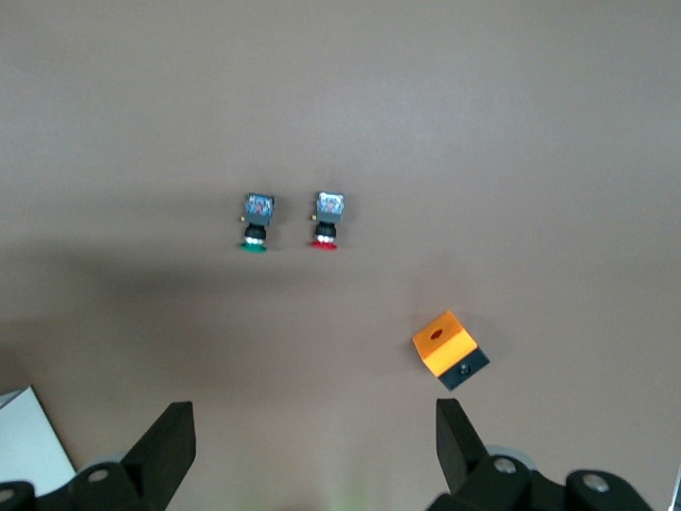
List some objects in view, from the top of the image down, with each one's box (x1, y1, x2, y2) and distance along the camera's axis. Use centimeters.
- small toy figurine: [312, 192, 344, 250]; 56.6 cm
- small toy figurine: [240, 194, 275, 252]; 56.1 cm
- orange and black block: [413, 311, 489, 391]; 56.7 cm
- white box: [0, 388, 76, 496]; 59.7 cm

